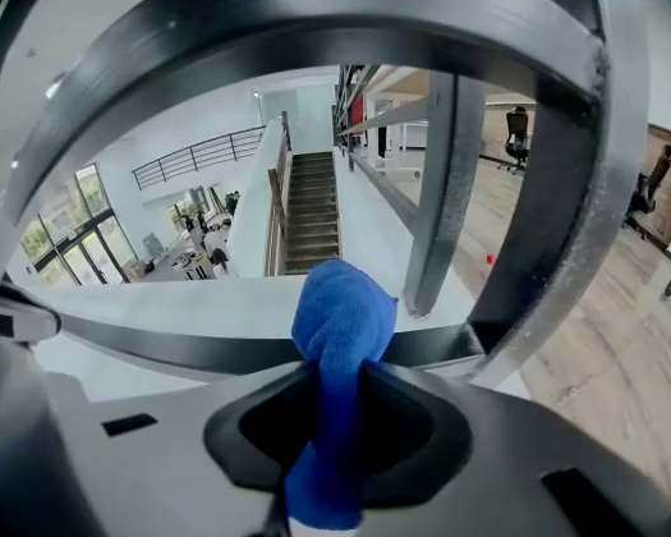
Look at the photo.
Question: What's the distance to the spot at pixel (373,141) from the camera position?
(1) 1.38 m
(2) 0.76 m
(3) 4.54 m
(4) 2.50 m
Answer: (1)

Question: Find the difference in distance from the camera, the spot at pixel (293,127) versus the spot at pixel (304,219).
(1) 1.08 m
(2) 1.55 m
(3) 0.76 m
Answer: (2)

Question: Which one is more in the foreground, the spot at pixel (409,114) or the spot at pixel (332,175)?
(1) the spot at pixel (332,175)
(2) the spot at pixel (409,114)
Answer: (2)

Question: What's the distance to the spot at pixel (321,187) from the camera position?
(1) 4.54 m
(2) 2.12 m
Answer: (1)

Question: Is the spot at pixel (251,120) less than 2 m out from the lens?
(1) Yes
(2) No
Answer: (2)

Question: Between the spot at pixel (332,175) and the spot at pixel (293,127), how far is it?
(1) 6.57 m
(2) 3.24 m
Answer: (2)

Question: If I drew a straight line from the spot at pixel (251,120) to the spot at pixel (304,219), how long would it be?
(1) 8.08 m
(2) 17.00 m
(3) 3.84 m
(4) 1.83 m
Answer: (3)

